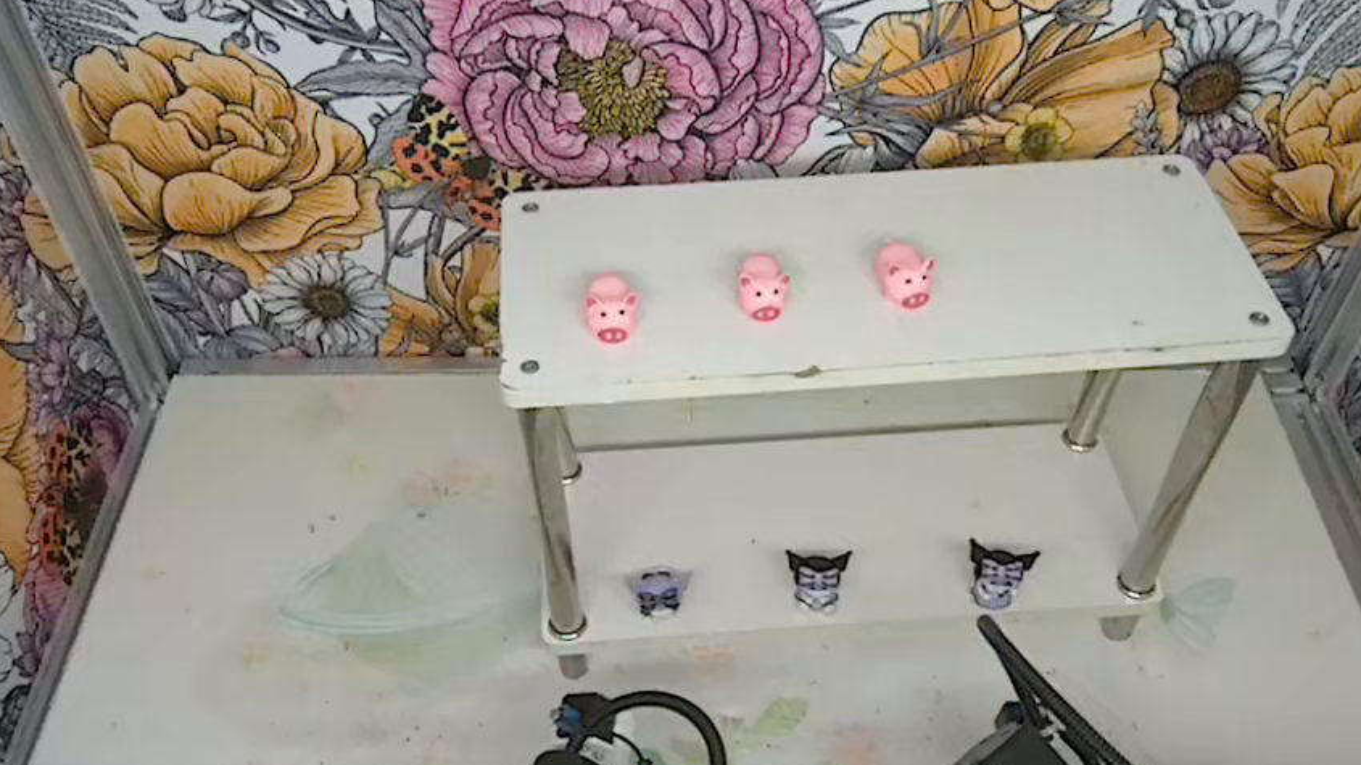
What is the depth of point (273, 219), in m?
1.124
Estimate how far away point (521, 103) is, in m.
1.044
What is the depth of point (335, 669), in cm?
101.0
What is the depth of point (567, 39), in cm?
99.8
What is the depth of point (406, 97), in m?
1.032
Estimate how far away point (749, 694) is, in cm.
99.6
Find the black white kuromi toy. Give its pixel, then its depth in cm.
(817, 577), 93.7 cm
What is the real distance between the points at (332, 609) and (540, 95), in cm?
47.0
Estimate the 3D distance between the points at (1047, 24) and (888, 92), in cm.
13.7
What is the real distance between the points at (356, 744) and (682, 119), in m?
0.585
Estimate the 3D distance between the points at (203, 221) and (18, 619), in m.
0.385
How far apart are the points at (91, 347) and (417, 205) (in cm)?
34.0
